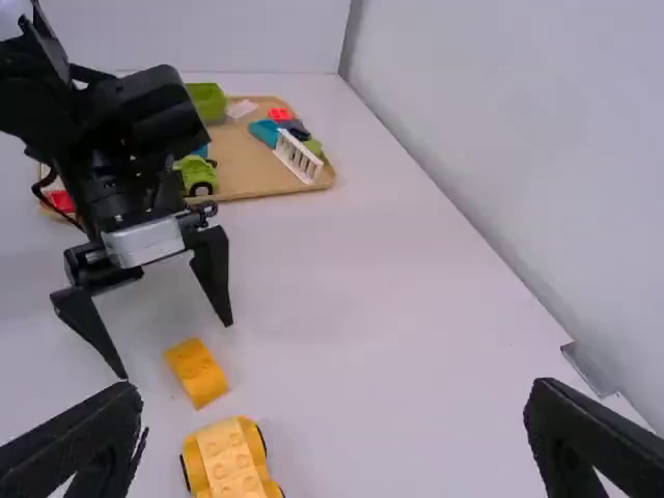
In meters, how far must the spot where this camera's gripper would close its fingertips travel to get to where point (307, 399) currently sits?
0.290

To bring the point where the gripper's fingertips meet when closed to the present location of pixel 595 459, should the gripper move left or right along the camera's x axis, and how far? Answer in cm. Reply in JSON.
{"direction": "right", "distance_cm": 4.5}

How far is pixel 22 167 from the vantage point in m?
0.503

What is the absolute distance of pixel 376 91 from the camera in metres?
0.829

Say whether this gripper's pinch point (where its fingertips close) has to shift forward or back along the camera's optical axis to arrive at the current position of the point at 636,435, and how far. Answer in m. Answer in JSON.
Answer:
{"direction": "back", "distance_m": 0.030}

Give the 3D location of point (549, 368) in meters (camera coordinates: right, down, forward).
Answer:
(0.238, 0.127, 0.446)

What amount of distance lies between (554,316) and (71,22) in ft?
2.820

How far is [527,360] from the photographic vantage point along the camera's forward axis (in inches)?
17.61

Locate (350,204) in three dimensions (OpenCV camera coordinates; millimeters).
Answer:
(24, -70, 581)

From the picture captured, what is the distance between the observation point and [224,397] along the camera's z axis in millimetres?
353

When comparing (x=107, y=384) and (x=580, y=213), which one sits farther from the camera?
(x=580, y=213)

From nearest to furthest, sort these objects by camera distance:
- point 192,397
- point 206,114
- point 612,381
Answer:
point 192,397
point 612,381
point 206,114

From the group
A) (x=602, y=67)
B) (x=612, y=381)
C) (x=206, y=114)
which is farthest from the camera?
(x=206, y=114)

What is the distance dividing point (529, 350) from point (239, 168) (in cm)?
44.3

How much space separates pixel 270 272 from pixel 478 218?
1.131 feet

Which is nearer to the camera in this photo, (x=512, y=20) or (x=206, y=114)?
(x=512, y=20)

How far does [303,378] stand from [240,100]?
535mm

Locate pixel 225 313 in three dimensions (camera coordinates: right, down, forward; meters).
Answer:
(-0.094, 0.053, 0.357)

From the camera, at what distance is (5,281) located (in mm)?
390

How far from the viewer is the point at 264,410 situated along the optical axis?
0.353m

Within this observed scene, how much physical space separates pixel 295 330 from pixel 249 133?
0.374m

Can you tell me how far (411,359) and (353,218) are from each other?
219 mm

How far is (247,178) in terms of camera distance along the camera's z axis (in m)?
0.570

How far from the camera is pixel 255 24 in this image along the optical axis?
2.519ft

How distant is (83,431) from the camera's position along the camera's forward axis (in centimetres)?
7.4

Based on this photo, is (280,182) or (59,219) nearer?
(59,219)

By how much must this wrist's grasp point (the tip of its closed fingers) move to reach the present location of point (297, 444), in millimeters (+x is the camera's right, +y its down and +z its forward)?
(-31, 124, 243)
